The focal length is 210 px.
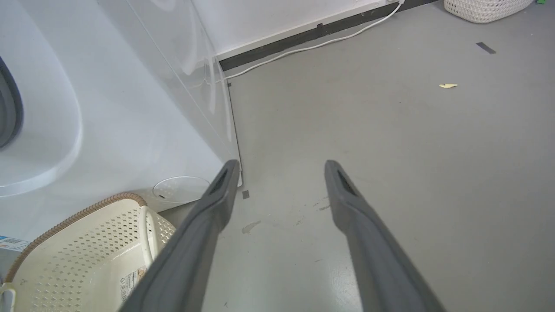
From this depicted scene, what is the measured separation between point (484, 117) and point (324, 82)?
44.2 cm

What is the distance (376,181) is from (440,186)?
13.3 centimetres

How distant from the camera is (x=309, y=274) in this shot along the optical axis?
0.426 metres

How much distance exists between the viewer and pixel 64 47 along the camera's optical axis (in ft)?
0.711

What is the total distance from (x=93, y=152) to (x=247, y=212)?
12.61 inches

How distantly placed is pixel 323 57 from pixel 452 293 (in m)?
0.757

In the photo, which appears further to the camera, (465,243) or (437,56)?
(437,56)

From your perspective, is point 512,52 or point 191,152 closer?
point 191,152

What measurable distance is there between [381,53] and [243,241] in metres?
0.738

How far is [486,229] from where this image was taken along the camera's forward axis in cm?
40.2

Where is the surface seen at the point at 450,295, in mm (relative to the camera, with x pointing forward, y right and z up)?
(361, 301, -222)

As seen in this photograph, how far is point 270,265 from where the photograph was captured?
451mm

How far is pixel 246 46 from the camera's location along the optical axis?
2.663 ft

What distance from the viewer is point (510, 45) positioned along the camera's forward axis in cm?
62.5

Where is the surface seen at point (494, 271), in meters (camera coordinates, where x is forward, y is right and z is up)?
(0.364, 0.389, -0.185)

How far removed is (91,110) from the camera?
0.916 ft

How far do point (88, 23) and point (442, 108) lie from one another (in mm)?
726

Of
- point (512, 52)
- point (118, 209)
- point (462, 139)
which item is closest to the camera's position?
point (118, 209)

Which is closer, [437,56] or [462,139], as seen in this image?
[462,139]

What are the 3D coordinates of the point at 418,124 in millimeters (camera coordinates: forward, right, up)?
(557, 366, 119)

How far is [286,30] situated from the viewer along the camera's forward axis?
2.613 feet

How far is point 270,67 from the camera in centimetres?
80.4

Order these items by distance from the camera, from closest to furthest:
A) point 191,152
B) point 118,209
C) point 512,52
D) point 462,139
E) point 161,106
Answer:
1. point 161,106
2. point 191,152
3. point 118,209
4. point 462,139
5. point 512,52
